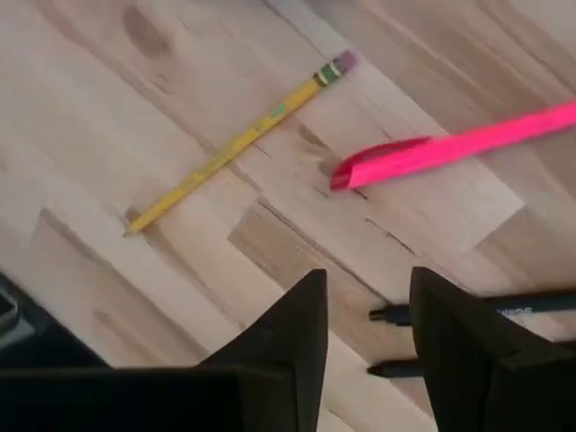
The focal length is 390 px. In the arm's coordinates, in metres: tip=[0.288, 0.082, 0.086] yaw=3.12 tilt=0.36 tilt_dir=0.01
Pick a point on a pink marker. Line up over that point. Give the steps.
Pink marker: at (393, 160)
Where the gripper would land: (419, 189)
Gap right in the picture ≈ -0.012 m
Gap up in the picture ≈ 0.016 m
Picture right, in the arm's axes = (cos(yaw), sin(yaw)) = (cos(3.12), sin(3.12)) = (-1.000, 0.022)
Picture up, in the arm's axes = (-sin(yaw), cos(yaw)) = (-0.022, -1.000)
Move = gap right × picture right + gap up × picture up = -0.012 × (-1.000, 0.022) + 0.016 × (-0.022, -1.000) = (0.012, -0.016) m
Target = tip + move = (0.288, 0.082) + (0.012, -0.016) = (0.300, 0.066) m
Distance to move = √(0.012² + (-0.016)²) = 0.02000 m
Already lined up (within 0.02 m)? 0.02000 ≥ 0.02, so no
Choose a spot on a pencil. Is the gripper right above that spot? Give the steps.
Pencil: at (335, 70)
Where the gripper would land: (419, 189)
Gap right in the picture ≈ -0.043 m
Gap up in the picture ≈ 0.055 m
Picture right, in the arm's axes = (cos(yaw), sin(yaw)) = (cos(3.12), sin(3.12)) = (-1.000, 0.022)
Picture up, in the arm's axes = (-sin(yaw), cos(yaw)) = (-0.022, -1.000)
Move = gap right × picture right + gap up × picture up = -0.043 × (-1.000, 0.022) + 0.055 × (-0.022, -1.000) = (0.042, -0.056) m
Target = tip + move = (0.288, 0.082) + (0.042, -0.056) = (0.330, 0.026) m
Distance to move = √(0.042² + (-0.056)²) = 0.070 m
Lined up (within 0.02 m)? 0.070 ≥ 0.02, so no
